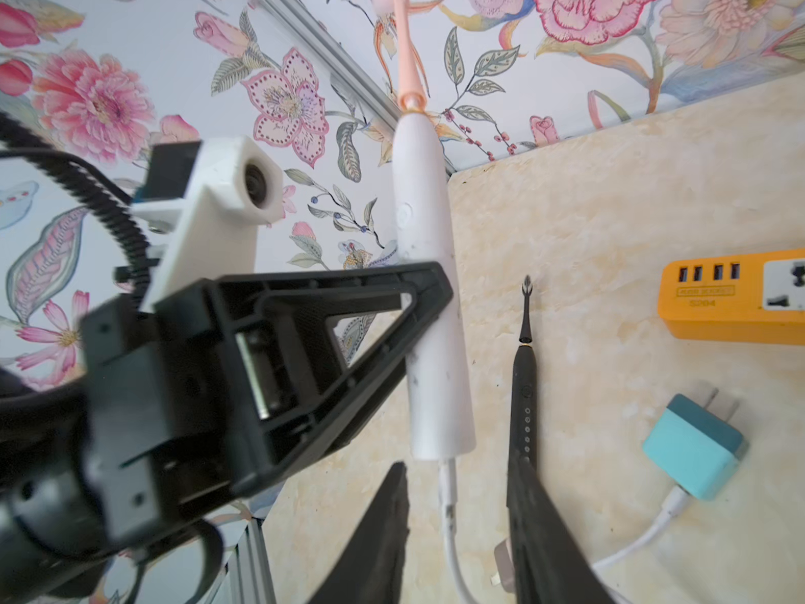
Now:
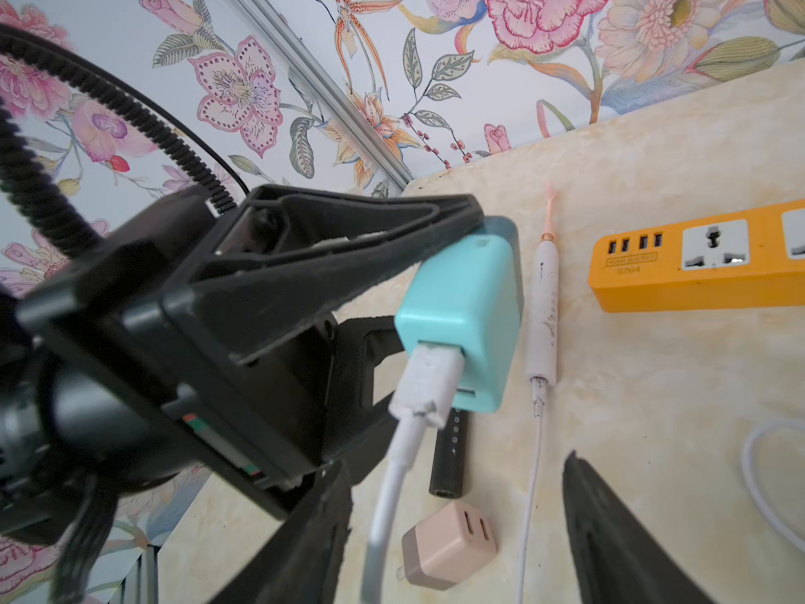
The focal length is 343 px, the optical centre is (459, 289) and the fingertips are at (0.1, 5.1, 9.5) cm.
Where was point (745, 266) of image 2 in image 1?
out of view
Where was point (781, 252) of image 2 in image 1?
out of view
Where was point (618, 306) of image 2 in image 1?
[690, 335]
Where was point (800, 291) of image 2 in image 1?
out of view
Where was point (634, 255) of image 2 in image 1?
[708, 286]
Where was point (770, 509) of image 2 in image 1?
out of view
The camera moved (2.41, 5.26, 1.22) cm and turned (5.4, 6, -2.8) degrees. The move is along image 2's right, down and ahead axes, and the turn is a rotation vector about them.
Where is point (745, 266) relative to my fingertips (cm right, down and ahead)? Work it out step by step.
Match in image 1: out of view, so can't triangulate
Estimated depth ≈ 19.7 cm
Right of the camera = (x − centre x) × depth / focal length = (745 − 459) × 19.7 / 343 = 16.4 cm
Down from the camera = (y − centre y) × depth / focal length = (266 − 289) × 19.7 / 343 = -1.3 cm
From the fingertips = (right, down, depth) − fingertips = (16.4, -1.3, 19.7) − (0.1, 5.1, 9.5) = (16.3, -6.4, 10.2) cm
Between the fingers? no
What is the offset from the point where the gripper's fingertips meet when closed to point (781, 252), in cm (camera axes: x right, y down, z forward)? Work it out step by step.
Match in image 1: out of view, so can't triangulate
Estimated depth ≈ 19.0 cm
Right of the camera ≈ 17.9 cm
Down from the camera ≈ -1.9 cm
From the fingertips = (right, down, depth) − fingertips = (17.9, -1.9, 19.0) − (0.1, 5.1, 9.5) = (17.8, -7.0, 9.5) cm
Between the fingers? no
